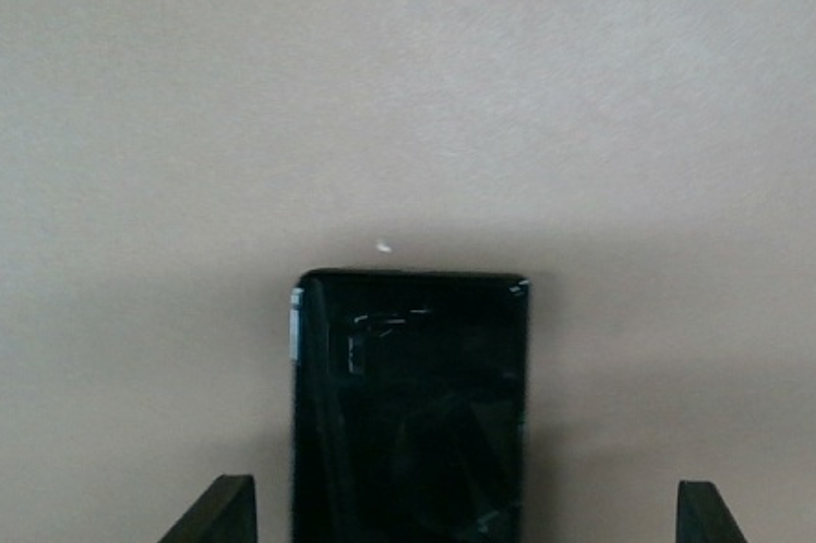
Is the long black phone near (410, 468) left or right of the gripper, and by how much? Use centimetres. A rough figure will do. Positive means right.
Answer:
-2
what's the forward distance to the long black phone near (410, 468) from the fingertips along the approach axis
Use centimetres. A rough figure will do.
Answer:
5
